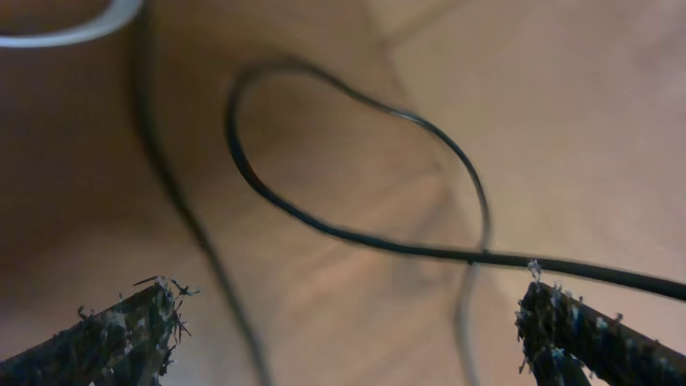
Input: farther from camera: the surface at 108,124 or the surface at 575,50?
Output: I think the surface at 575,50.
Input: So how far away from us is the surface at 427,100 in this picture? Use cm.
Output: I'd say 25.5 centimetres.
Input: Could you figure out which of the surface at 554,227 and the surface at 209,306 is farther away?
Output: The surface at 554,227 is more distant.
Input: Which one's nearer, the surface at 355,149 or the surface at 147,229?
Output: That would be the surface at 147,229.
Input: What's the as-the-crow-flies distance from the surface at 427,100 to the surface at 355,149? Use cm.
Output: About 7.0 centimetres, straight-line.
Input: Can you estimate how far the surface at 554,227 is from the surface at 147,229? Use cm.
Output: Around 23.9 centimetres.
